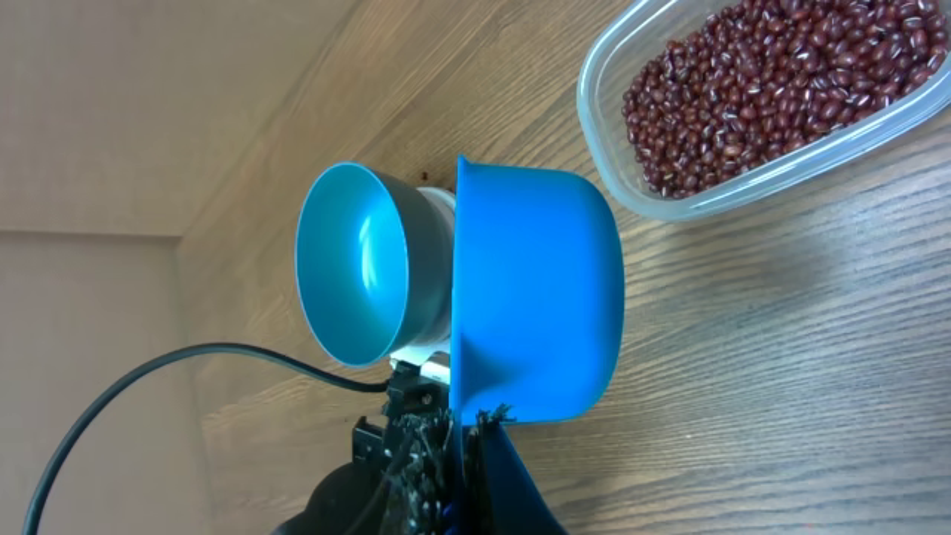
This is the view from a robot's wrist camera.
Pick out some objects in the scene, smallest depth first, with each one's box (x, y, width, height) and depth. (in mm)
- clear plastic container: [577, 0, 374, 221], 260 mm
- teal bowl: [296, 162, 156, 205], 468 mm

